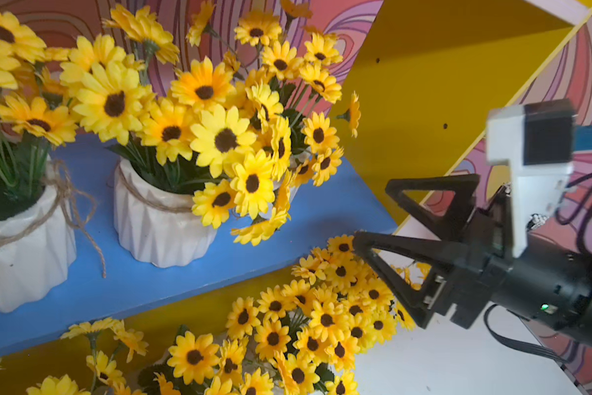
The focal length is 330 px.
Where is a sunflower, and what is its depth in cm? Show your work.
Position in the image: (195, 360)
Opposite edges: (170, 355), (219, 361)
Apparent span = sqrt((219 - 170)^2 + (361 - 355)^2) = 49 px
Actual span ≈ 3.7 cm
Distance = focal length * actual span / apparent span = 330 * 3.7 / 49 = 24.9 cm
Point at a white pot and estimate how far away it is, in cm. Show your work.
Position in the image: (165, 238)
Opposite edges: (114, 200), (206, 251)
Apparent span = sqrt((206 - 114)^2 + (251 - 200)^2) = 105 px
Actual span ≈ 8.4 cm
Distance = focal length * actual span / apparent span = 330 * 8.4 / 105 = 26.4 cm
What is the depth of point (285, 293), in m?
0.32
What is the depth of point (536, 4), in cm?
22.8
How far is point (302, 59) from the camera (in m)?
0.27
